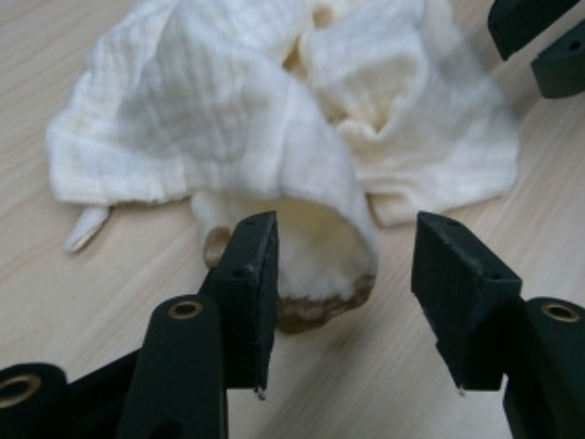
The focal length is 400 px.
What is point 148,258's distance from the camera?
0.145 meters

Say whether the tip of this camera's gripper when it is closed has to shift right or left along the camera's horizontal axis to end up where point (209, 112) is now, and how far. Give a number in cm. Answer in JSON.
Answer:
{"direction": "left", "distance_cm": 4.1}

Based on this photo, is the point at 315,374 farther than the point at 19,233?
No

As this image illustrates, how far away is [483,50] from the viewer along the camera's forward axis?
0.626 feet

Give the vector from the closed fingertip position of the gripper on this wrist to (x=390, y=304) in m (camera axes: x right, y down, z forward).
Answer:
(0.017, 0.022, 0.020)

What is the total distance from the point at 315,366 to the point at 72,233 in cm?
10.2

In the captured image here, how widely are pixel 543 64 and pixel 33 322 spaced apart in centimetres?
18.4

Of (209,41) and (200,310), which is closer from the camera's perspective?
(200,310)

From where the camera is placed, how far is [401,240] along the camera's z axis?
0.452 ft

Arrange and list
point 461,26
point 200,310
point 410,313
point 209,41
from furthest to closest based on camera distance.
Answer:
point 461,26, point 410,313, point 209,41, point 200,310

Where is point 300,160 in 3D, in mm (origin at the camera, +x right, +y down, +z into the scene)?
(2, -13, 90)

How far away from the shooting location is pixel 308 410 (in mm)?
118

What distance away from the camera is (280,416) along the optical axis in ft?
0.385

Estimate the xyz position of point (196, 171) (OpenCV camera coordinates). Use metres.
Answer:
(-0.030, -0.015, 0.127)

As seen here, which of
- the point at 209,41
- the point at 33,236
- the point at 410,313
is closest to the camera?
the point at 209,41

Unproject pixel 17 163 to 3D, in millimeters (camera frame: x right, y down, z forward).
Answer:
(-115, -23, 170)

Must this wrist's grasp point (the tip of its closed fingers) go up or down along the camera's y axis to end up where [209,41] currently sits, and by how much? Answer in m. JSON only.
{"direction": "up", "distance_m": 0.054}

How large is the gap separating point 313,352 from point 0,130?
0.167 metres

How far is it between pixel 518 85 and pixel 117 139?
0.569 feet

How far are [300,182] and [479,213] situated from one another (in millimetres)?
90

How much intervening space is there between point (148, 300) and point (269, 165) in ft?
0.249

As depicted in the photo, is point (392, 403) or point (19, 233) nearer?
point (392, 403)

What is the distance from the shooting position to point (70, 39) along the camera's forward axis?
0.209 meters

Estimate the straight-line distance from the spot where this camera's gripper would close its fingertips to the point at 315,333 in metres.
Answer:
0.036

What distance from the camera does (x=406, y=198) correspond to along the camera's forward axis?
0.138 m

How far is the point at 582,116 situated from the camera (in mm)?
168

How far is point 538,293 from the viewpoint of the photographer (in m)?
0.130
